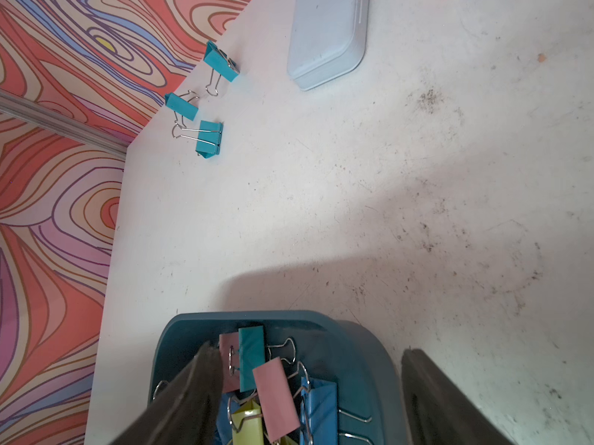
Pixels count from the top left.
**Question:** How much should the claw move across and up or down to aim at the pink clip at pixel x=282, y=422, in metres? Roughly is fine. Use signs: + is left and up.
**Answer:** [+0.03, -0.14]

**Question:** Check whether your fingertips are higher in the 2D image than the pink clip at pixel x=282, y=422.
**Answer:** yes

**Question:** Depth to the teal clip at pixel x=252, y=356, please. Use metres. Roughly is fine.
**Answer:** 0.24

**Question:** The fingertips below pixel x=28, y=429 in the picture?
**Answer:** no

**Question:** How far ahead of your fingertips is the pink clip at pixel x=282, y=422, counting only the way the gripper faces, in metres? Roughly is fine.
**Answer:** 0.05

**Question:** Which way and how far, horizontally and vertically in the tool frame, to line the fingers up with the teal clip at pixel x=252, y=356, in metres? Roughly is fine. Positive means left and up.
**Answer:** [+0.06, -0.13]

